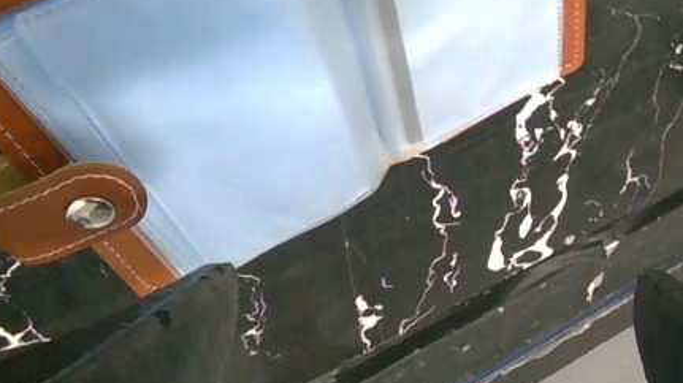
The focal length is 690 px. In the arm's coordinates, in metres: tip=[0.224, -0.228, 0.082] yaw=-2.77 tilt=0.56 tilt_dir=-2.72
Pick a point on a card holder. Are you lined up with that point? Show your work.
Card holder: pixel (274, 41)
Going straight down, the gripper lands at: (318, 128)
Error right in the picture ≈ -0.006 m
Error up in the picture ≈ 0.029 m
Picture right, in the arm's axes = (cos(yaw), sin(yaw)) = (cos(-2.77), sin(-2.77)) = (-0.932, -0.363)
Picture up, in the arm's axes = (-sin(yaw), cos(yaw)) = (0.363, -0.932)
Move = error right · picture right + error up · picture up = -0.006 · (-0.932, -0.363) + 0.029 · (0.363, -0.932) = (0.016, -0.025) m
Target = tip + move = (0.224, -0.228) + (0.016, -0.025) = (0.240, -0.253) m
Length of the move = √(0.016² + (-0.025)²) = 0.030 m
Lined up (within 0.02 m)? 0.030 ≥ 0.02, so no
